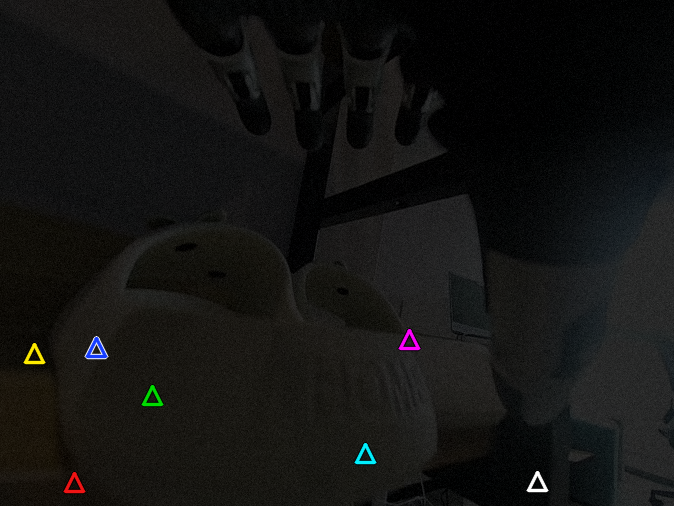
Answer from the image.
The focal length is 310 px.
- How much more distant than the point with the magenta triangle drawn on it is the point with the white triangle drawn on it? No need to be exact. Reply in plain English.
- 29 mm more distance.
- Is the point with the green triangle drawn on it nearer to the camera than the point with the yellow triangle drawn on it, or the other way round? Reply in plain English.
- The point with the green triangle drawn on it is nearer the lens.
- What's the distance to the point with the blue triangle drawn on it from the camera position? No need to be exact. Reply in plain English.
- That's 73 mm.
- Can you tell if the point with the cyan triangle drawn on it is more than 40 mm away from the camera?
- Yes.
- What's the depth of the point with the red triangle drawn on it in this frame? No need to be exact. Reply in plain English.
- It's about 58 mm away.
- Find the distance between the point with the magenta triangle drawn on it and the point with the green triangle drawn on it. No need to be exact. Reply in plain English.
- ~70 mm
